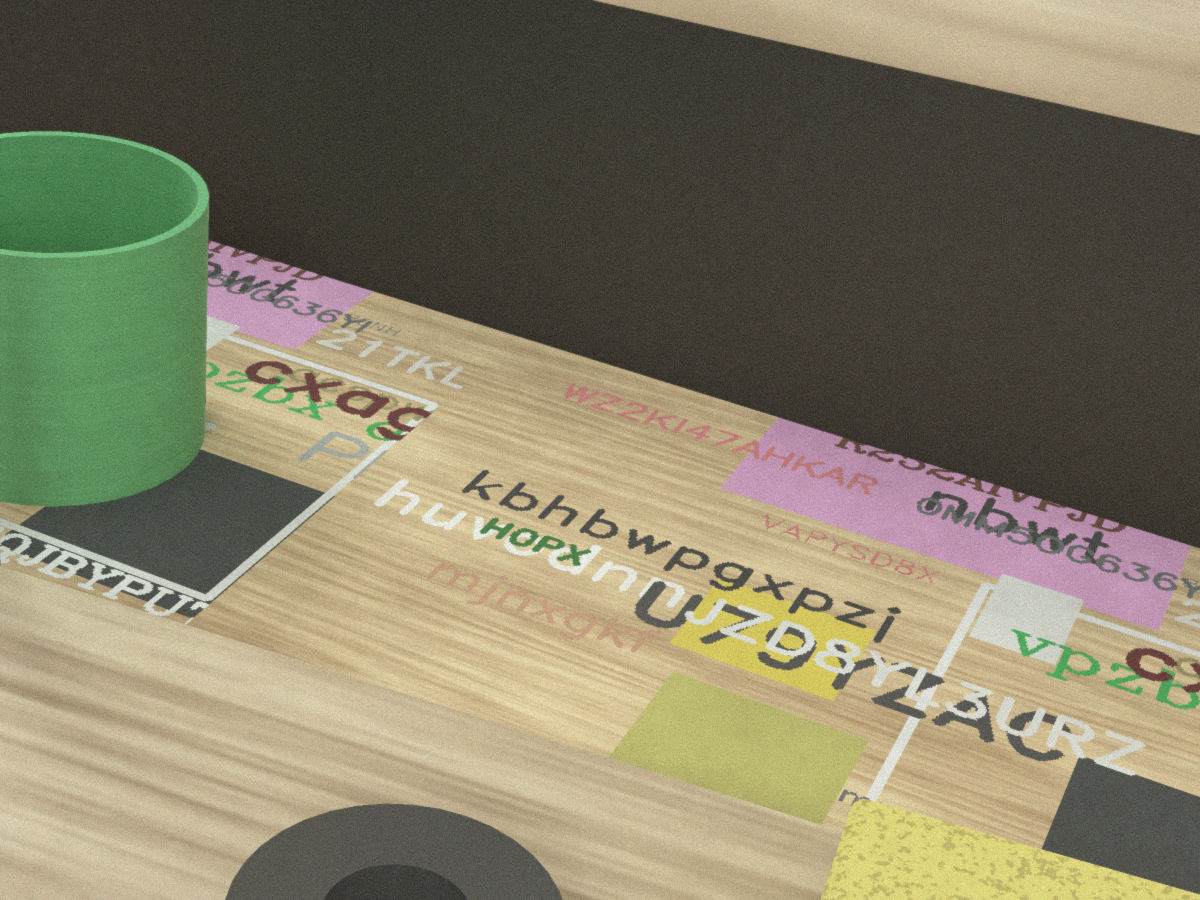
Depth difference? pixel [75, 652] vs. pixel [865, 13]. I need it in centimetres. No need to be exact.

Looks like 29cm.

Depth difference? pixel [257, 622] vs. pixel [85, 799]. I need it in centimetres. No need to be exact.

Looks like 8cm.

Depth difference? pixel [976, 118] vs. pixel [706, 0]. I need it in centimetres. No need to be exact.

Looks like 38cm.

